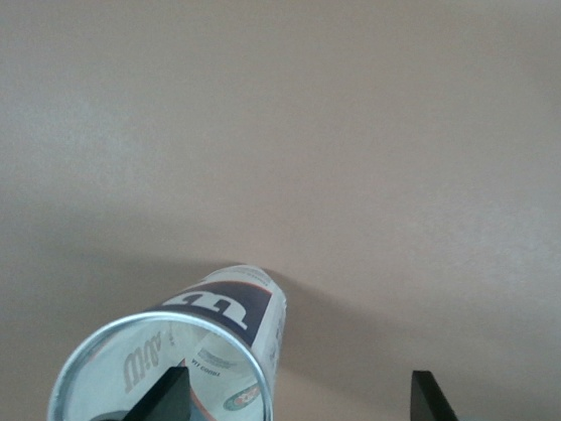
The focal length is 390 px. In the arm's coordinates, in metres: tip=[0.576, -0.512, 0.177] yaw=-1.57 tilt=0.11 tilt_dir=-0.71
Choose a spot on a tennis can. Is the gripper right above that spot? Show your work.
Tennis can: at (218, 332)
Going straight down, the gripper lands at: (300, 315)
Gap right in the picture: about -0.030 m
Gap up in the picture: about 0.031 m (measured in the arm's xy plane; from this camera angle, the point appears below the landing spot)
Picture right, in the arm's axes = (cos(yaw), sin(yaw)) = (cos(-1.57), sin(-1.57)) = (0.001, -1.000)
Picture up, in the arm's axes = (-sin(yaw), cos(yaw)) = (1.000, 0.001)
Move = gap right * picture right + gap up * picture up = -0.030 * (0.001, -1.000) + 0.031 * (1.000, 0.001) = (0.031, 0.030) m
Goal = tip + move = (0.576, -0.512) + (0.031, 0.030) = (0.607, -0.482) m
Distance to move = sqrt(0.031^2 + 0.030^2) = 0.043 m
Lined up (within 0.02 m)? 0.043 >= 0.02, so no
